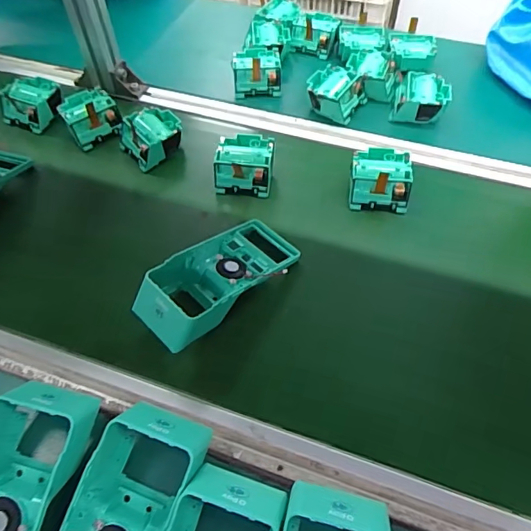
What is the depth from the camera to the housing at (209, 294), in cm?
51.8
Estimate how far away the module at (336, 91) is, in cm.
69.3
